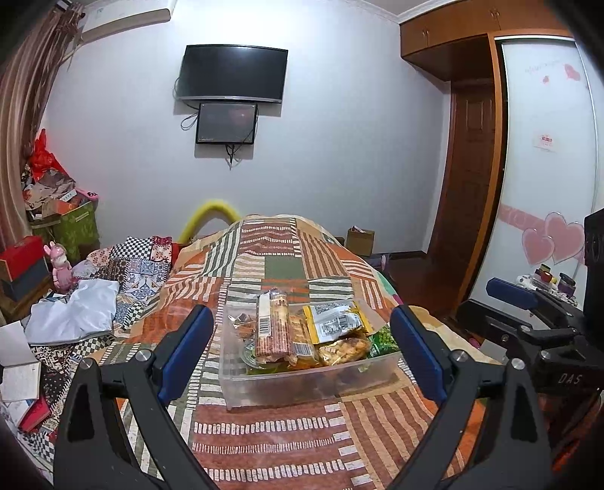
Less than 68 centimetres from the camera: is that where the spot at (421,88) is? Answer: no
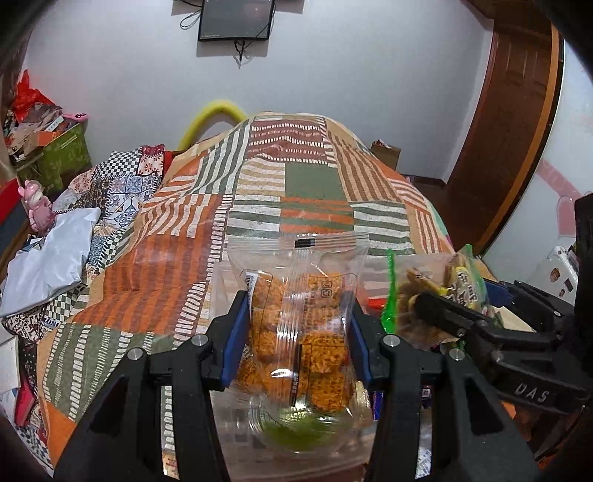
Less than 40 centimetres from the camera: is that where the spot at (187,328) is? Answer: yes
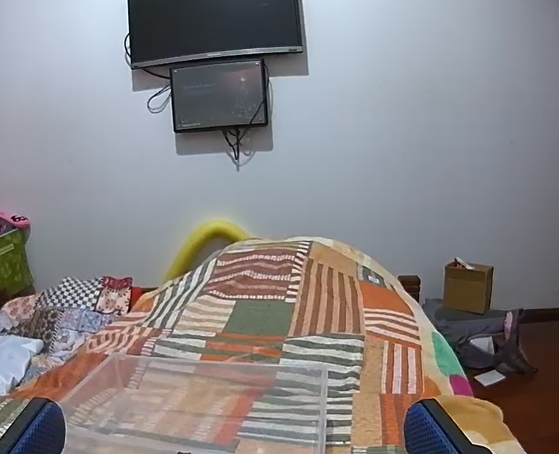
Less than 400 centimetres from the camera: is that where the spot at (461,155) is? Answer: yes
